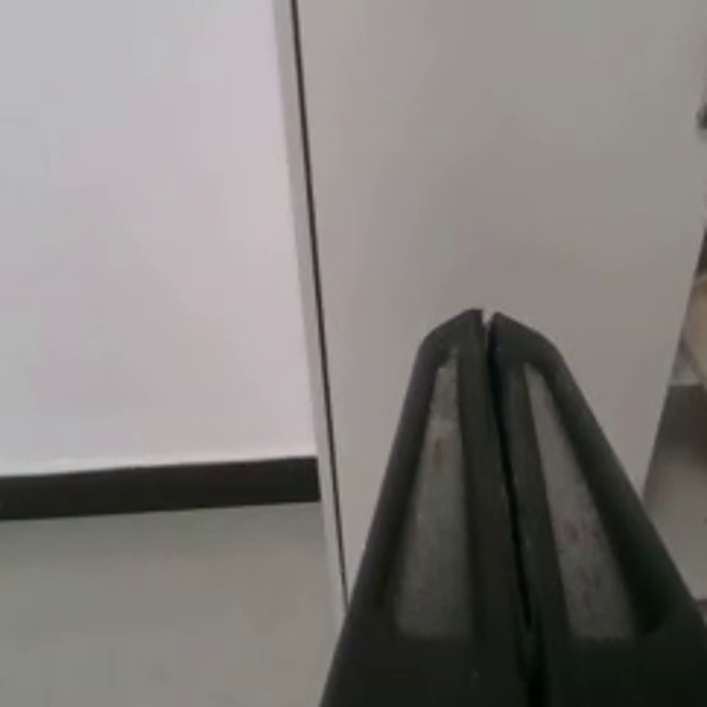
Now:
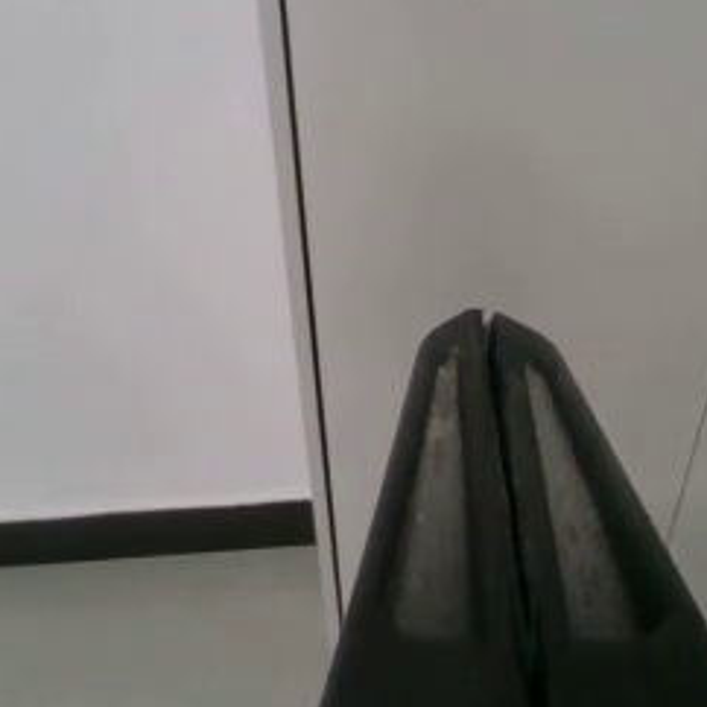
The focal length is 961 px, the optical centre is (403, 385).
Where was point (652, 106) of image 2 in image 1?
[622, 54]
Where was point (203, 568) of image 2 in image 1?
[211, 521]
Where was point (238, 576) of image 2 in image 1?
[244, 529]
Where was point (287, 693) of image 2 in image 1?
[291, 636]
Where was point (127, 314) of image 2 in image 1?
[142, 271]
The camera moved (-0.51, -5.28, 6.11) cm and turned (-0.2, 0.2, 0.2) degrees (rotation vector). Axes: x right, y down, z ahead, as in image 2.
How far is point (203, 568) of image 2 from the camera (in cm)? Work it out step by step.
Same point in image 1: (211, 521)
Lens distortion: small
Corrected for the turn = (211, 521) rotated by (0.2, -0.2, -0.2) degrees = (208, 518)
Disparity in y = 518 − 568 = -50 px
Pixels from centre = 518 − 385 = 133 px
Depth = (focal length × move down − pixels from centre × move ahead) / disparity = (961 × (-5.28) − 133 × 6.11) / (-50) = (-5074.08 − 812.63) / (-50) = -5886.71 / (-50) = 117.7 cm
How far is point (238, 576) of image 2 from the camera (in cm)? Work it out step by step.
Same point in image 1: (244, 529)
Lens distortion: small
Corrected for the turn = (244, 529) rotated by (0.2, -0.2, -0.2) degrees = (241, 526)
Disparity in y = 526 − 576 = -50 px
Pixels from centre = 526 − 385 = 141 px
Depth = (focal length × move down − pixels from centre × move ahead) / disparity = (961 × (-5.28) − 141 × 6.11) / (-50) = (-5074.08 − 861.51) / (-50) = -5935.59 / (-50) = 118.7 cm
